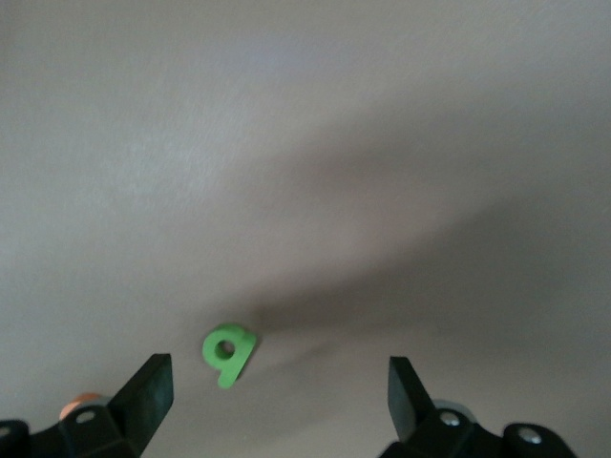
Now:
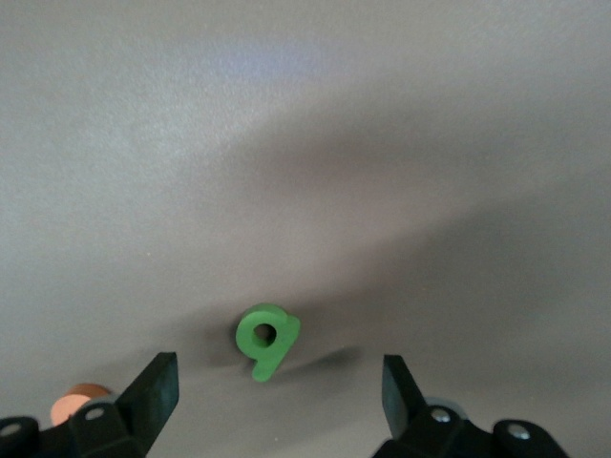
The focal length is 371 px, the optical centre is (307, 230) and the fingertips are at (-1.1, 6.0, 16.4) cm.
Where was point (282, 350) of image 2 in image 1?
[240, 362]
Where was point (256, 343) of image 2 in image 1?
[219, 356]
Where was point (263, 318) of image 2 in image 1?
[224, 335]
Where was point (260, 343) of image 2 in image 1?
[222, 356]
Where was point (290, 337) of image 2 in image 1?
[246, 351]
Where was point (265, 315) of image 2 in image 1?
[225, 333]
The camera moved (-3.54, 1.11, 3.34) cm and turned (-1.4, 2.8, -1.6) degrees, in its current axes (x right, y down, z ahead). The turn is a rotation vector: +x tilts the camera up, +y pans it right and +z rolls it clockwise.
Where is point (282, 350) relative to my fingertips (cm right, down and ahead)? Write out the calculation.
In image 1: (240, 362)
Lens distortion: small
With the camera's turn undone = (240, 362) rotated by (1.4, -2.8, 1.6) degrees = (218, 351)
Shift in x = 218 - 282 = -64 px
Pixels from centre = 218 - 307 = -89 px
Depth = (focal length * move right - pixels from centre * move ahead) / shift = (371 * (-3.54) - (-89) * 3.34) / (-64) = (-1313.34 - (-297.26)) / (-64) = -1016.08 / (-64) = 15.9 cm
Right of the camera = (x - centre x) * depth / focal length = (282 - 307) * 15.9 / 371 = -1.1 cm
Down from the camera = (y - centre y) * depth / focal length = (350 - 230) * 15.9 / 371 = 5.1 cm
From the fingertips = (right, down, depth) - fingertips = (-1.1, 5.1, 15.9) - (-1.1, 6.0, 16.4) = (0.0, -0.9, -0.5) cm
Between the fingers? yes
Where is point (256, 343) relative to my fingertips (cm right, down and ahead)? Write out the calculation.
In image 1: (219, 356)
Lens distortion: small
With the camera's turn undone = (219, 356) rotated by (1.4, -2.8, 1.6) degrees = (197, 345)
Shift in x = 197 - 256 = -59 px
Pixels from centre = 197 - 307 = -110 px
Depth = (focal length * move right - pixels from centre * move ahead) / shift = (371 * (-3.54) - (-110) * 3.34) / (-59) = (-1313.34 - (-367.4)) / (-59) = -945.94 / (-59) = 16.0 cm
Right of the camera = (x - centre x) * depth / focal length = (256 - 307) * 16.0 / 371 = -2.2 cm
Down from the camera = (y - centre y) * depth / focal length = (343 - 230) * 16.0 / 371 = 4.9 cm
From the fingertips = (right, down, depth) - fingertips = (-2.2, 4.9, 16.0) - (-1.1, 6.0, 16.4) = (-1.1, -1.1, -0.4) cm
Between the fingers? maybe
